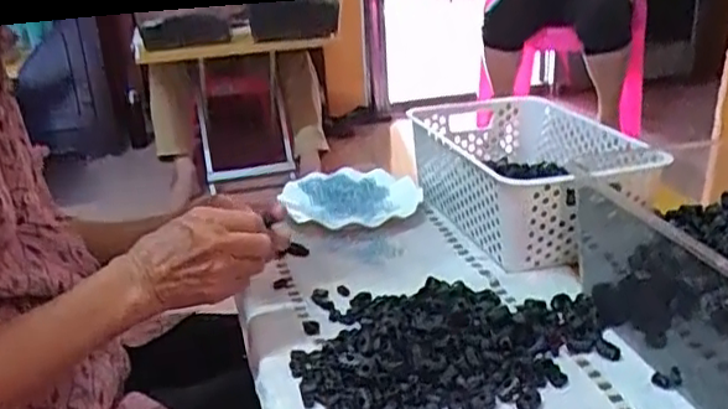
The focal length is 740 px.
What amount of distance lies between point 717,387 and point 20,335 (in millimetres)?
552

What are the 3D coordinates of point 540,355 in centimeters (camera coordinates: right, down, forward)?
(15.1, 12.9, 63.6)

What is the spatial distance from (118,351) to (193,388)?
8.3cm

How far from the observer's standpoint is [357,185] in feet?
3.133

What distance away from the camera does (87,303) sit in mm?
602

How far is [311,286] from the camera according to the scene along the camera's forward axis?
0.747 m

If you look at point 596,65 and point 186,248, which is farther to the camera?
point 596,65

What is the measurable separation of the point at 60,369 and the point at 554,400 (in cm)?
41.1

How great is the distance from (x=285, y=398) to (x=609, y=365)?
277 mm

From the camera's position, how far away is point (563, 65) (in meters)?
2.780

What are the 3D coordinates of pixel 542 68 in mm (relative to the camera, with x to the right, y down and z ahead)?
(659, -500, 2733)

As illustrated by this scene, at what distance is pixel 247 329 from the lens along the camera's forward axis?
0.696m

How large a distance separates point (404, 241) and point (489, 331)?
0.808 ft

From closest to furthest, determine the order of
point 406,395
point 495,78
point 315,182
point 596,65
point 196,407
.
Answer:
point 406,395 → point 196,407 → point 315,182 → point 596,65 → point 495,78

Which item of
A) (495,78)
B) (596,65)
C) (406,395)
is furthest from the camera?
(495,78)

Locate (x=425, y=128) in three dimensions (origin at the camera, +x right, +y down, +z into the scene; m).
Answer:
(0.077, -0.096, 0.933)

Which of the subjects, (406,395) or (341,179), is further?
(341,179)

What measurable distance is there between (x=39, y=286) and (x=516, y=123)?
66.9 centimetres

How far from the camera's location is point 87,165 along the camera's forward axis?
6.492 feet

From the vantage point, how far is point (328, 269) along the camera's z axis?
766 mm

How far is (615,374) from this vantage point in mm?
626

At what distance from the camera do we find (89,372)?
0.657 m

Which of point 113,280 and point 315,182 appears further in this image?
point 315,182
